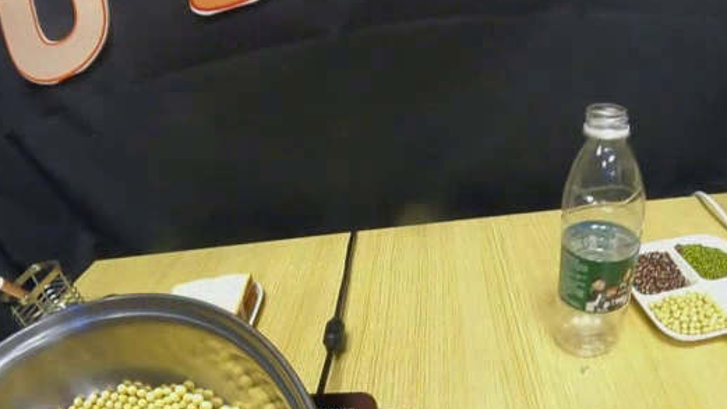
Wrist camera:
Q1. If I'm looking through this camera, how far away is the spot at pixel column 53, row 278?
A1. 18.9 in

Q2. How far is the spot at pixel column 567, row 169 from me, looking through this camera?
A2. 25.5 in

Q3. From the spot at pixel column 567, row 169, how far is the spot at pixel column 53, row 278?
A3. 30.1 in

